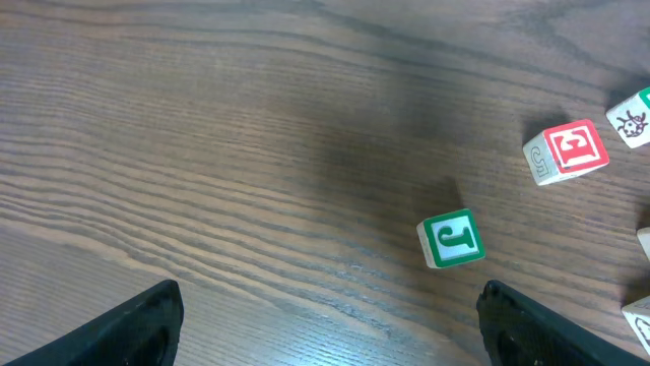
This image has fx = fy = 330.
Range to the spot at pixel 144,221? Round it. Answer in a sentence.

Relative to the camera, the spot at pixel 144,221 sits at a depth of 0.26 meters.

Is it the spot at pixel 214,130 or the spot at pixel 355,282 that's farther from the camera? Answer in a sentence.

In terms of distance to the camera, between the spot at pixel 214,130 and the spot at pixel 355,282 the larger belongs to the spot at pixel 214,130.

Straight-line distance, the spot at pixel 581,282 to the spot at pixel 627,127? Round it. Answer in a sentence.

Measured point to point, the spot at pixel 581,282 and the spot at pixel 627,127 are 0.11 meters apart.

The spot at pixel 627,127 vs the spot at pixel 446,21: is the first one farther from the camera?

no

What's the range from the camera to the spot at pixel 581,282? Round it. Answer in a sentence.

The spot at pixel 581,282 lies at roughly 0.21 meters from the camera.

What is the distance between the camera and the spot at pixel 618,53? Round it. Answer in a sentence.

Measured from the camera, the spot at pixel 618,53 is 0.24 meters away.

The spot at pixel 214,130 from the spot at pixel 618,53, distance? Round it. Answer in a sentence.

Measured point to point, the spot at pixel 214,130 and the spot at pixel 618,53 are 0.31 meters apart.

